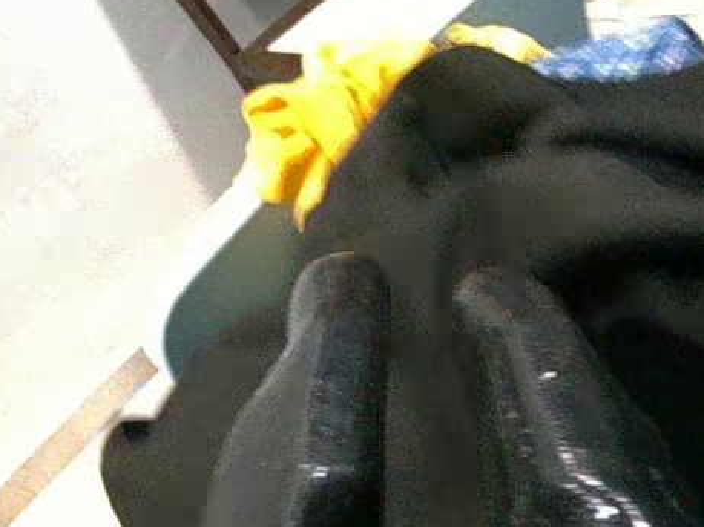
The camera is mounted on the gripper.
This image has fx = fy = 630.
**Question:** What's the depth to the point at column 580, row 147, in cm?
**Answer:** 12.7 centimetres.

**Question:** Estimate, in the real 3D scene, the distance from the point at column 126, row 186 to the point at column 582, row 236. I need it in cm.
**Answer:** 102.8 centimetres.

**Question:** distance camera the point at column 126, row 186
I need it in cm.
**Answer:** 104.1 centimetres.

